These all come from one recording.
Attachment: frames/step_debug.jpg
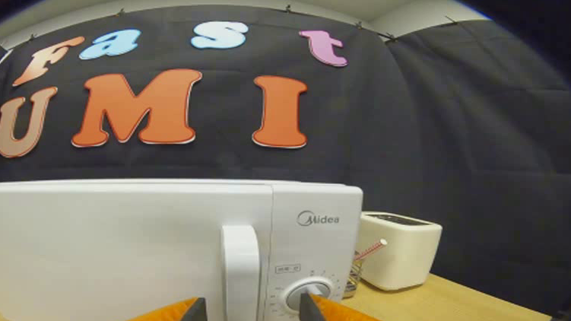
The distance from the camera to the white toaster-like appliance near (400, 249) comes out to 33.9 centimetres.
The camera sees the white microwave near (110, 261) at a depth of 12.5 centimetres.
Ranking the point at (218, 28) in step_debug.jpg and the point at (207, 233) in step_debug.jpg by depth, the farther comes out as the point at (218, 28) in step_debug.jpg.
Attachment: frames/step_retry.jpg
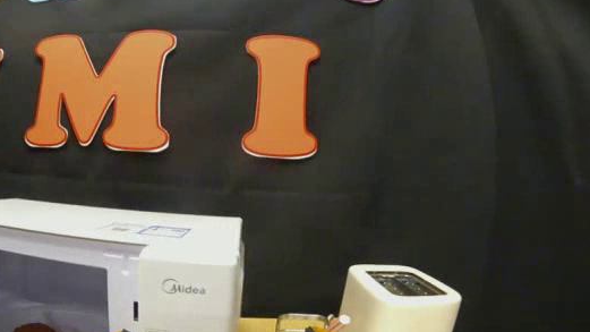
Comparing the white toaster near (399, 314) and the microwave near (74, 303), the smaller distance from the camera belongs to the white toaster.
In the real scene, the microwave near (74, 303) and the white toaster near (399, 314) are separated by 50.9 centimetres, point to point.
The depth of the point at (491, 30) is 81.0 centimetres.
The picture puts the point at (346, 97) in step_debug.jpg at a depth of 65.8 centimetres.
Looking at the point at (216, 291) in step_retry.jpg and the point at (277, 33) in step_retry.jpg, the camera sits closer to the point at (216, 291) in step_retry.jpg.
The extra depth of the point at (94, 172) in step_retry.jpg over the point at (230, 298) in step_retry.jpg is 40.6 centimetres.
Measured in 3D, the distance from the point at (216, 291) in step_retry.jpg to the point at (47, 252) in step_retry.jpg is 16.9 centimetres.
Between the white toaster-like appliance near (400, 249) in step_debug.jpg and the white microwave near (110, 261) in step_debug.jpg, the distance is 38.9 centimetres.
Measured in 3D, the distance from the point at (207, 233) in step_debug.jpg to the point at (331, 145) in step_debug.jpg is 51.5 centimetres.
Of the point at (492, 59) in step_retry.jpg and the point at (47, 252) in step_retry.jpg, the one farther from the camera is the point at (492, 59) in step_retry.jpg.
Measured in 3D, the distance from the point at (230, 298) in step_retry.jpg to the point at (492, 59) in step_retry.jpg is 91.2 centimetres.
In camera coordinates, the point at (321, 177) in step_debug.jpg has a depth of 60.4 centimetres.
